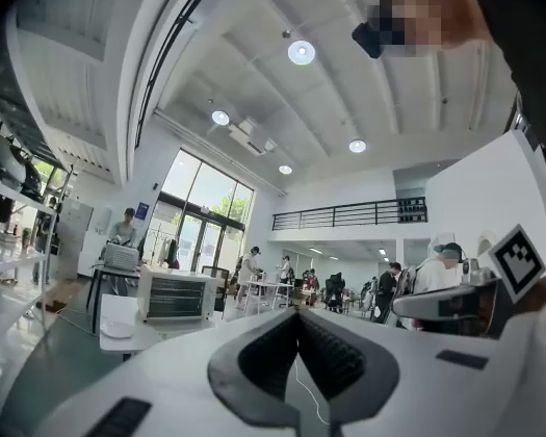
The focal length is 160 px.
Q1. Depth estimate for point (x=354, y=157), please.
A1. about 5.93 metres

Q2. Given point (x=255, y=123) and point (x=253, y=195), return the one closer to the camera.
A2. point (x=255, y=123)

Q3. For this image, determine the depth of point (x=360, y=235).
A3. about 4.81 metres

